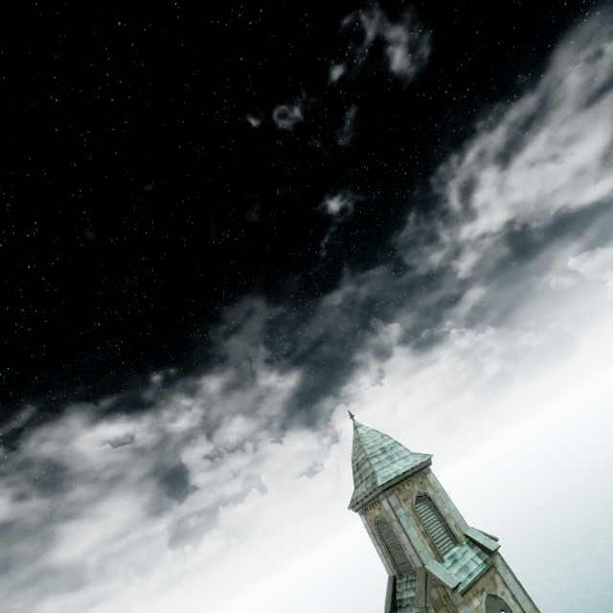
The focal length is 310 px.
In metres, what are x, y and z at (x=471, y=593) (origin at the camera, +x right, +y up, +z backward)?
(9.82, -17.05, -18.22)

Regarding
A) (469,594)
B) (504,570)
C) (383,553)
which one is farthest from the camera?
(383,553)

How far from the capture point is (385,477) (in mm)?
22266

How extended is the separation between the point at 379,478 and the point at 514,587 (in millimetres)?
9635

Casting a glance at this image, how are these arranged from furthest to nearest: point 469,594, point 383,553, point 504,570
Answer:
1. point 383,553
2. point 504,570
3. point 469,594

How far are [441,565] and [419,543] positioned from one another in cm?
154

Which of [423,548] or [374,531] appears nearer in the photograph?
[423,548]

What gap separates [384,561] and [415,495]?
5.64 m

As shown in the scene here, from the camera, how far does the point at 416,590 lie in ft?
61.6

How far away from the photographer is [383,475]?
22484 millimetres

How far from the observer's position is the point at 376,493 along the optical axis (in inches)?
868

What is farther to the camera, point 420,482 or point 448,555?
point 420,482

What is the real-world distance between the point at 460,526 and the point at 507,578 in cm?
333

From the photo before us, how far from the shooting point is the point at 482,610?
698 inches

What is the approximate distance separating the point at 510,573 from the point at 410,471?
7.72 metres

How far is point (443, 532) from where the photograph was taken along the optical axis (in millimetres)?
21000

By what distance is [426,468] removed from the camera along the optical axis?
23.9 meters

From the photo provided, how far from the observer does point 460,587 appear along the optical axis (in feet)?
59.3

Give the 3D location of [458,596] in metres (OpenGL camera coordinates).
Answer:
(8.85, -16.88, -17.86)

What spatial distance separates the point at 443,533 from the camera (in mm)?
20953

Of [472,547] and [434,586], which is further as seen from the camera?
[472,547]

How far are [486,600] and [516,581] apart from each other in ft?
11.5

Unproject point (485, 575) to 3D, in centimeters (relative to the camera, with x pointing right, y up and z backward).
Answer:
(1108, -1667, -1902)
